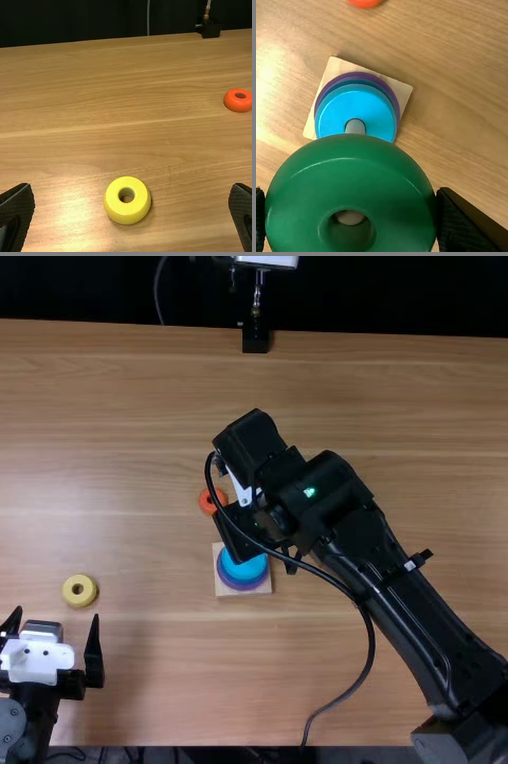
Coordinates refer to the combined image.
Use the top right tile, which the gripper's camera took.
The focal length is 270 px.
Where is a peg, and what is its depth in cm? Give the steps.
Position in the image: (355, 127)
Endpoints: (345, 125), (365, 127)
Size in pixels = √((365 - 345)² + (127 - 125)²) = 20 px
Physical size ≈ 1.4 cm
Depth = focal length · physical size / size in pixels = 270 · 1.4 / 20 = 18.9 cm
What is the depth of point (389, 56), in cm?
26.8
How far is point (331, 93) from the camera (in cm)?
20.5
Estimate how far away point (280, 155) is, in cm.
29.2
